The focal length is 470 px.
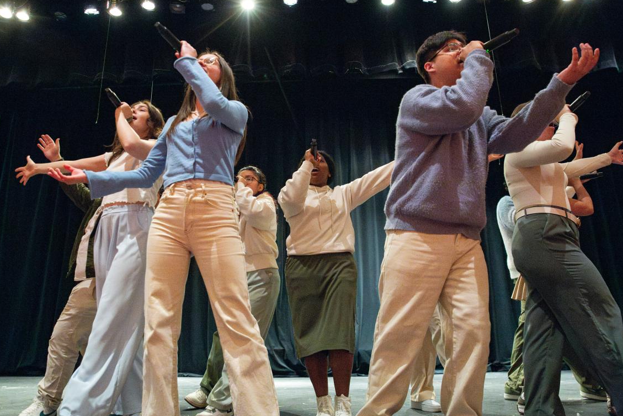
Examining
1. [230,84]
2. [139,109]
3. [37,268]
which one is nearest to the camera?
[230,84]

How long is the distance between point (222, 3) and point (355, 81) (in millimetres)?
1975

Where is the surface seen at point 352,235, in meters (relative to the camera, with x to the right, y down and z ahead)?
(0.23, 0.15, 2.67)

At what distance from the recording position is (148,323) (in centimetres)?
160

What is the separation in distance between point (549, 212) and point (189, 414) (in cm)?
211

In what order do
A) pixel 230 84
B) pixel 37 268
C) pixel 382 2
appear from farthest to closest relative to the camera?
pixel 37 268 > pixel 382 2 > pixel 230 84

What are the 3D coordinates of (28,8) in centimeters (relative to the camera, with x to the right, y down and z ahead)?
(-295, -207, 491)

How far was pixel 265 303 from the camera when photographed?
2.80 m

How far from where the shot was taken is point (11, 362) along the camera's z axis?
5.61 meters

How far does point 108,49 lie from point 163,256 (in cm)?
480

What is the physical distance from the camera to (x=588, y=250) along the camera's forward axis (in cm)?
592

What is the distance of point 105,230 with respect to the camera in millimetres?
2066

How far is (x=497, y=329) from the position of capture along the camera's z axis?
225 inches

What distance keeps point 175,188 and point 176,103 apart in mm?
5253

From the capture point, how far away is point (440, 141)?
62.3 inches

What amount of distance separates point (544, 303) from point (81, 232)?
89.0 inches

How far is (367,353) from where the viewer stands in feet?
17.9

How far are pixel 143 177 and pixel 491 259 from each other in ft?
16.6

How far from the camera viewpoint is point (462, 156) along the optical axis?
1.57 meters

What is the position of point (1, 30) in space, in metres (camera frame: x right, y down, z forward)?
(-3.56, -2.04, 5.42)

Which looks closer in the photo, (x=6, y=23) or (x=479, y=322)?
(x=479, y=322)

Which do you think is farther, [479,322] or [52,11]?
[52,11]

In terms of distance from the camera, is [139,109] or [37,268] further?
[37,268]
